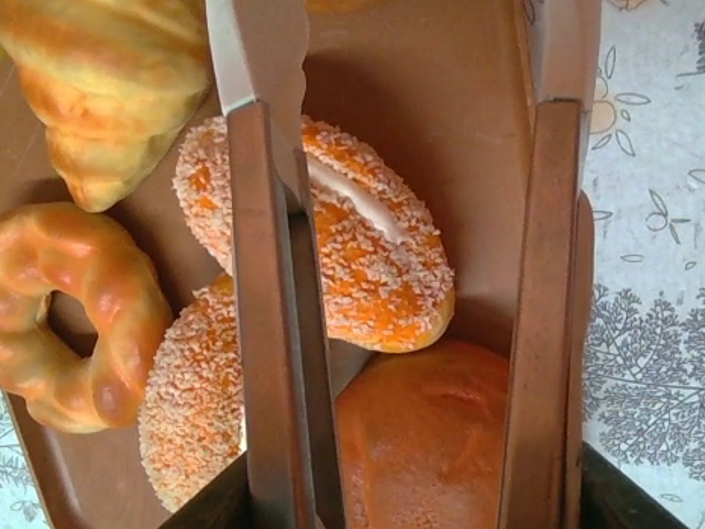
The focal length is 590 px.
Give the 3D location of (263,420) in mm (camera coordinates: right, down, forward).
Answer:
(-11, 20, 77)

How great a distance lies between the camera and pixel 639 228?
198 millimetres

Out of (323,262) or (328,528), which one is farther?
(323,262)

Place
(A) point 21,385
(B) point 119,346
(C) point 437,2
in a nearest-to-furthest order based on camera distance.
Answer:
(C) point 437,2 < (B) point 119,346 < (A) point 21,385

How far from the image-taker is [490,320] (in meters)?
0.220

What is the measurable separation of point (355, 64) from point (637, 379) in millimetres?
156

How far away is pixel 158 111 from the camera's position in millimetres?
215

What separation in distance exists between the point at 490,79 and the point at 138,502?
0.863ft

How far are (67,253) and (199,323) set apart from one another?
0.073 metres

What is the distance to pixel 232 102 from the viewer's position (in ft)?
0.301

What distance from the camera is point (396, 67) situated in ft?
0.692

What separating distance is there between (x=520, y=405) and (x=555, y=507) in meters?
0.013

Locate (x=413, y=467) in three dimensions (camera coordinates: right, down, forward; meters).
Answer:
(0.020, 0.067, 0.192)

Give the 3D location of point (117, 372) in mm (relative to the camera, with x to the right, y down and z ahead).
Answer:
(-98, 45, 254)

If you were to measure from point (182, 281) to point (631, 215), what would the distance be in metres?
0.183

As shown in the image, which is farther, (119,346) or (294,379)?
(119,346)

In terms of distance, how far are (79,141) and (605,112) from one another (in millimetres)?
185

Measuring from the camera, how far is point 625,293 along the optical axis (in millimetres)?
205

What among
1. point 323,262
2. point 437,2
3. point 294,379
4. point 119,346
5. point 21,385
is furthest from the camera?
point 21,385

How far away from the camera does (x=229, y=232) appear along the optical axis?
187mm

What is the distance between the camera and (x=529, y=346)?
0.079 meters

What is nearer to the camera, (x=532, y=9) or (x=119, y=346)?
(x=532, y=9)

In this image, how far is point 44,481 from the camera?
1.029 ft
